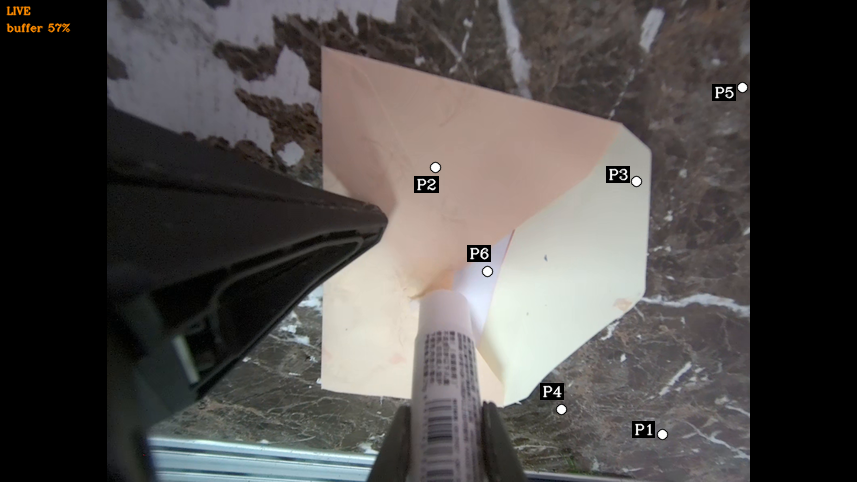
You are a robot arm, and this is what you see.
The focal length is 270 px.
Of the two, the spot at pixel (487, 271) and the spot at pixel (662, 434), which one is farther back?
The spot at pixel (662, 434)
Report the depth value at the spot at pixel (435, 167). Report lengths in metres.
0.111 m
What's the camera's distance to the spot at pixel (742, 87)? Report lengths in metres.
0.102 m
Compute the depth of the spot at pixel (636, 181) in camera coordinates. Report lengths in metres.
0.118 m
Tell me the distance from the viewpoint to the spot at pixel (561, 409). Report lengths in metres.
0.209 m
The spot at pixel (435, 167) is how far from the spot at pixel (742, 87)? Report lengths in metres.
0.126 m
